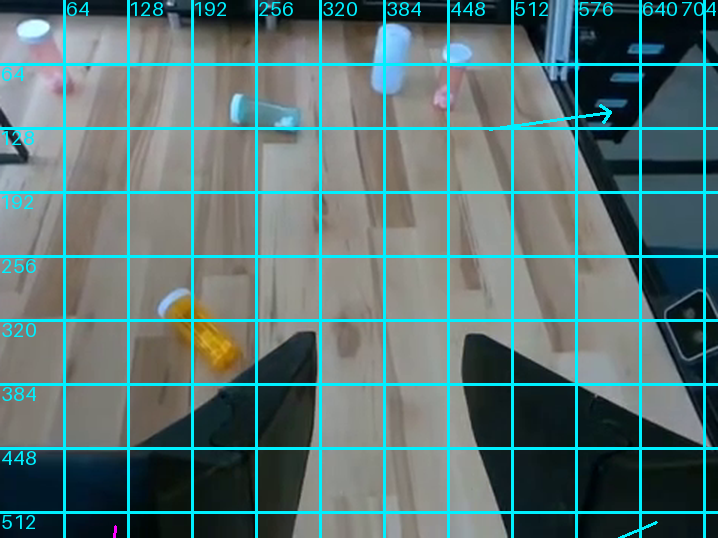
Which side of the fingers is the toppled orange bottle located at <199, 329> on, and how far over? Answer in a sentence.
To line the gripper up with the toppled orange bottle located at <199, 329>, it needs to move 0.118 metres to the left.

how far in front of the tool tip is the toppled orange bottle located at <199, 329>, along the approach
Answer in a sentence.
Depth-wise, along the approach, the toppled orange bottle located at <199, 329> lies in front of the fingers by 0.205 metres.

